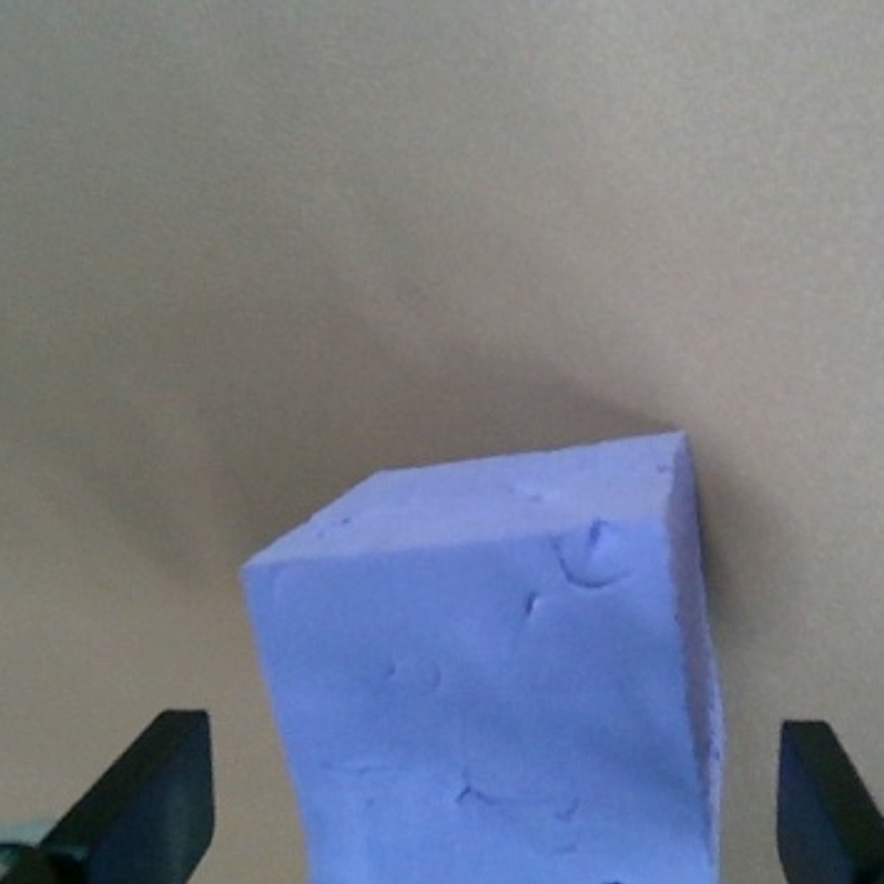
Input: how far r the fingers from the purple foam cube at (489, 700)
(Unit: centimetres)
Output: The gap is 3.7 cm.
